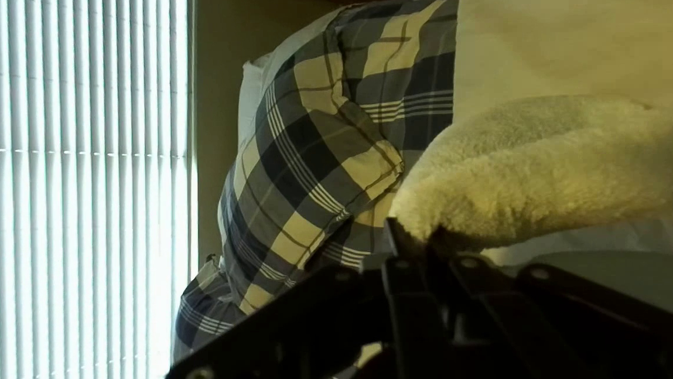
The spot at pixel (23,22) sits 134.5 cm from the camera.
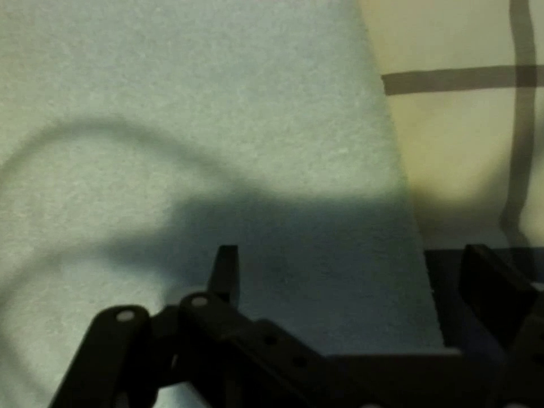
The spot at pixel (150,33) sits 17.8 cm from the camera.
